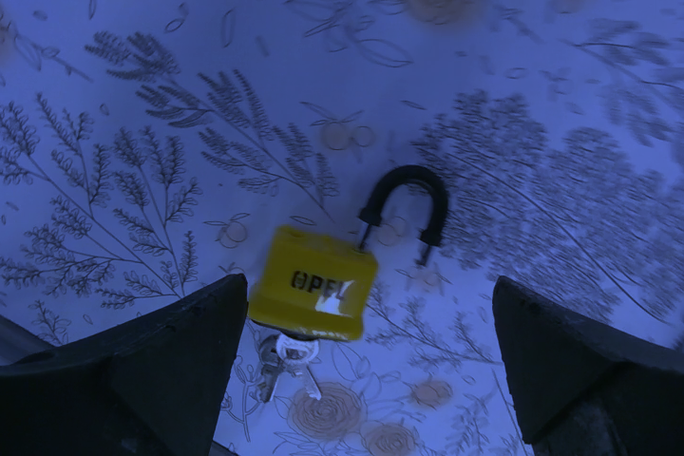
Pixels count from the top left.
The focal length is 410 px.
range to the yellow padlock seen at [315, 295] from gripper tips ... 23 mm
